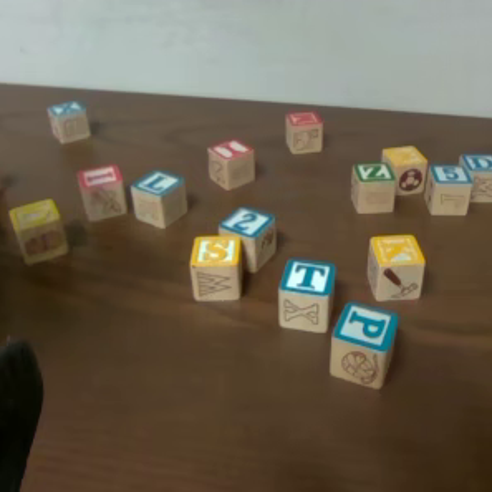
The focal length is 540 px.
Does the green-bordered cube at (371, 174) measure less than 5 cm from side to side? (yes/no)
Yes.
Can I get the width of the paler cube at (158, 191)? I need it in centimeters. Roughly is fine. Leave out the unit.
4
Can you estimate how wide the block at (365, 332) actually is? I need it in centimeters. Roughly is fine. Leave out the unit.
3
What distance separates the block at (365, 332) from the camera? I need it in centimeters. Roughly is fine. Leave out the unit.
28
